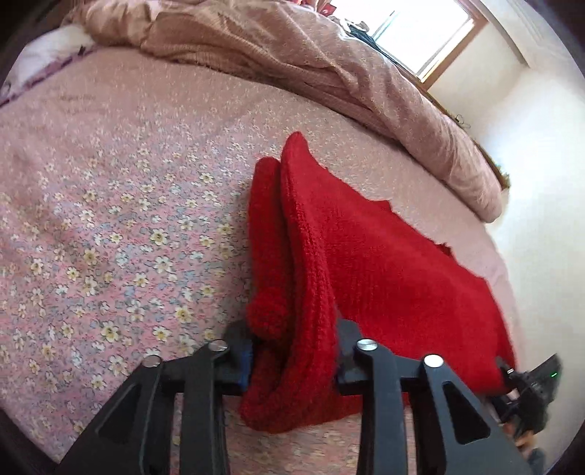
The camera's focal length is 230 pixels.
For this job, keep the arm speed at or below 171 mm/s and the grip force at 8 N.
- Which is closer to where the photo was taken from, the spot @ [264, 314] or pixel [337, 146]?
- The spot @ [264, 314]
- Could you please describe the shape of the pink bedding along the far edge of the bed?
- It forms a long, rounded, wrinkled roll.
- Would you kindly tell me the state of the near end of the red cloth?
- Bunched up and creased
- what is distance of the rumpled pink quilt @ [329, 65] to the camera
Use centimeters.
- 32.2 cm
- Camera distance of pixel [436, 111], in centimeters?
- 42.9 cm
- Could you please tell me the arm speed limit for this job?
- 171 mm/s
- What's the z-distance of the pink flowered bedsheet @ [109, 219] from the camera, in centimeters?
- 11.6 cm
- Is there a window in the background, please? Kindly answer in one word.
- Yes
